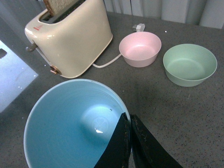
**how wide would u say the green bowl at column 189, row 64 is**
I'd say 117 millimetres.

